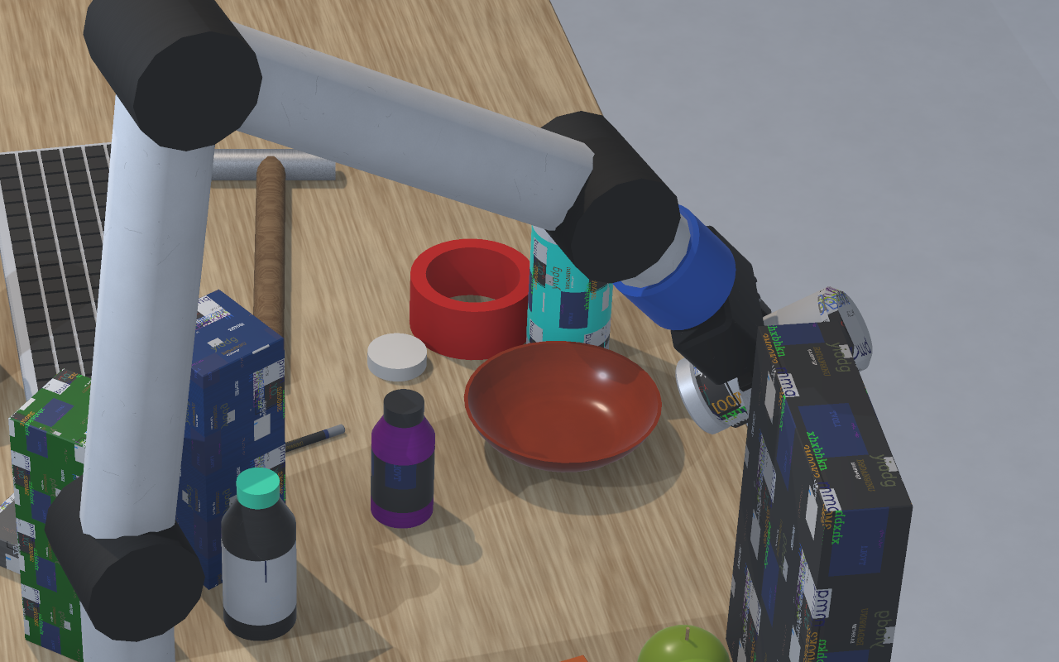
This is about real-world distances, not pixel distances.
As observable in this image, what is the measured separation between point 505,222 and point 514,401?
25.9 centimetres

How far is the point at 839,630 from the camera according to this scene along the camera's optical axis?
2.001 m

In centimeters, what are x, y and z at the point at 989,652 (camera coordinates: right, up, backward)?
(48.6, -34.0, -332.5)

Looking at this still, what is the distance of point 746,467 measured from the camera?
2.154 metres

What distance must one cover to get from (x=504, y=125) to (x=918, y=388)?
178.9cm

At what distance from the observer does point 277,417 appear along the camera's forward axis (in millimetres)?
2239

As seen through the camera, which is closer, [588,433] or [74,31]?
[588,433]

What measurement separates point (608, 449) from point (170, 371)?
56.1 centimetres

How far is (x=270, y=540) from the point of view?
7.178 feet

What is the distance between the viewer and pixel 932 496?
3531 mm

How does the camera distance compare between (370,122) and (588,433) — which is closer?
(370,122)

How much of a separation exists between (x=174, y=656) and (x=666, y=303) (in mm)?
405

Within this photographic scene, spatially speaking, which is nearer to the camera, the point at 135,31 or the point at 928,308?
the point at 135,31

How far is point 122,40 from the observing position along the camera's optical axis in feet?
5.959

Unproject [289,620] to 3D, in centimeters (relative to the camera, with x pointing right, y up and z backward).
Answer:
(-17.1, -20.7, -224.4)

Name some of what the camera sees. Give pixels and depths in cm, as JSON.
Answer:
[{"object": "box", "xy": [815, 509], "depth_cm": 196.6}, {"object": "bowl", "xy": [563, 405], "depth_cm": 246.5}]

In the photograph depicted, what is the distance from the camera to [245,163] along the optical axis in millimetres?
2689

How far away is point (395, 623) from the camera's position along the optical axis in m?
2.260
